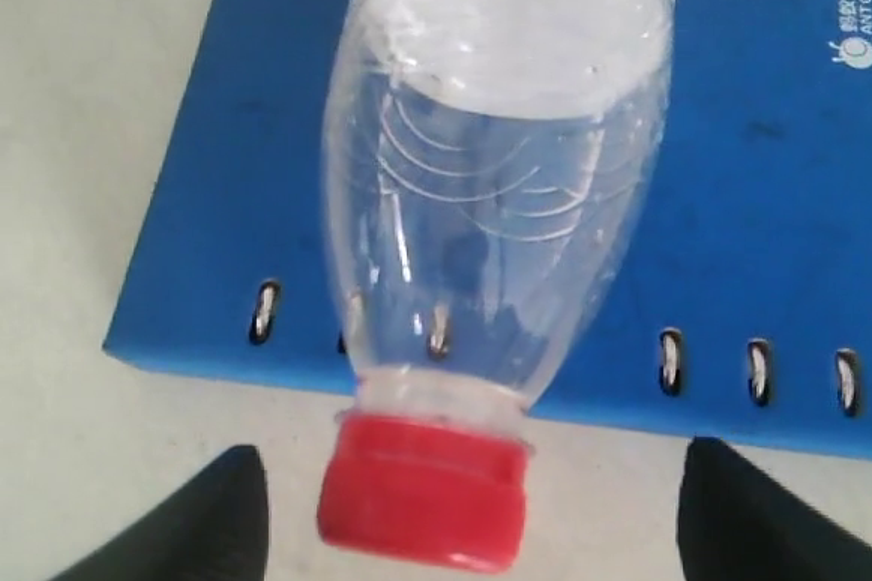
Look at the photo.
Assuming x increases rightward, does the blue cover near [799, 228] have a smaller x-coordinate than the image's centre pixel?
no
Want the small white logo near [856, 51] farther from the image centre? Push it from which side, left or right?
left
